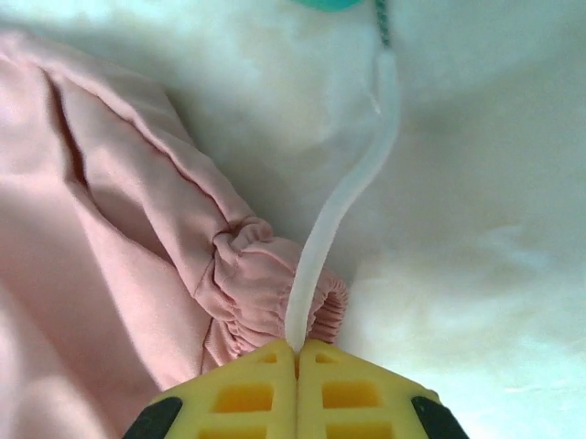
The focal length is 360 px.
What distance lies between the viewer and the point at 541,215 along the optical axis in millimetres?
99

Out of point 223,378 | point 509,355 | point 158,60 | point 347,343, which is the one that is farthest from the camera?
point 158,60

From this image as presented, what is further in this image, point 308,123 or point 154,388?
point 154,388

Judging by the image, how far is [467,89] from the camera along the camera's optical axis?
0.10 m

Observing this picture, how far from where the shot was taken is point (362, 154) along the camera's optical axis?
0.388 feet

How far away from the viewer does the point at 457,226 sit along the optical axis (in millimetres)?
108

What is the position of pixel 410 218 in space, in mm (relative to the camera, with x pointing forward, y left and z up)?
(114, -37, 2)

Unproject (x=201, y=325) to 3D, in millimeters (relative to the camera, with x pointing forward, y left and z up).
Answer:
(129, 33, -37)

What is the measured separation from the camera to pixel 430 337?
0.373 ft

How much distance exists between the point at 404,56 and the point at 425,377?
102 millimetres

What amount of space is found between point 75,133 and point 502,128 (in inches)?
6.19

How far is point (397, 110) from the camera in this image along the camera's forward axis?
11.3cm

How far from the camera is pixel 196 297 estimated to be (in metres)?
0.12

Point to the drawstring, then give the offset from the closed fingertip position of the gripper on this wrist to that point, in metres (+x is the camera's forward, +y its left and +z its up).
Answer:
(352,192), offset (0.023, -0.019, 0.045)

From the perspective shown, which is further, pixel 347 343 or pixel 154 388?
pixel 154 388

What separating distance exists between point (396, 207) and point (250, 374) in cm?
7.0

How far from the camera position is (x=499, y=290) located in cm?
10.5

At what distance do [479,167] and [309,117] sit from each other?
0.06 meters
